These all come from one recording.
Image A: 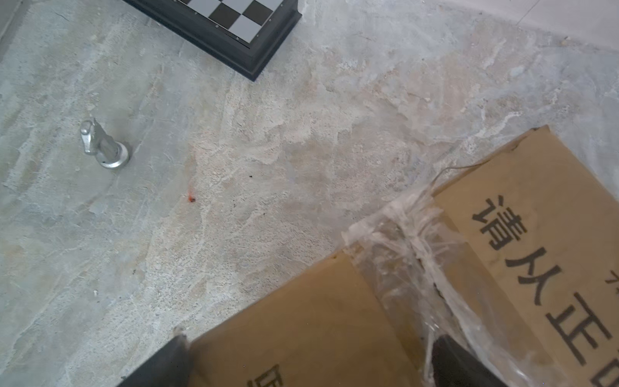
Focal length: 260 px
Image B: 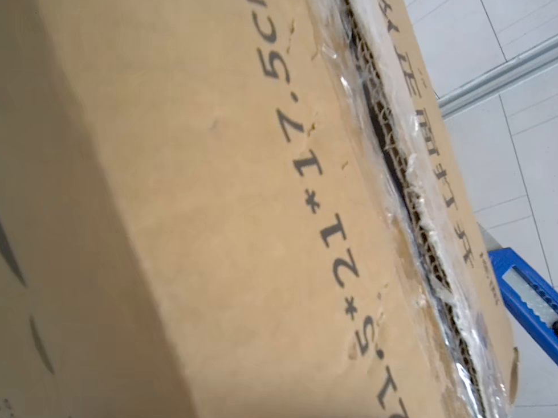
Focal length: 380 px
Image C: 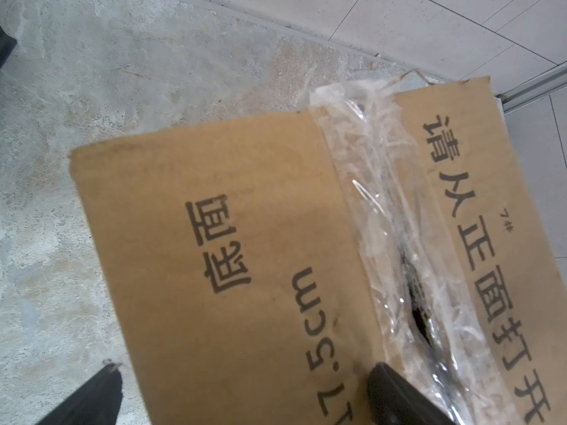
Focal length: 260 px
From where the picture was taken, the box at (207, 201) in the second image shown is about 2.6 in away.
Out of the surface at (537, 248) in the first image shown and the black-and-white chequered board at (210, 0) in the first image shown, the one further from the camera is the black-and-white chequered board at (210, 0) in the first image shown.
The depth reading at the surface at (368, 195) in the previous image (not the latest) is 4.5 in.
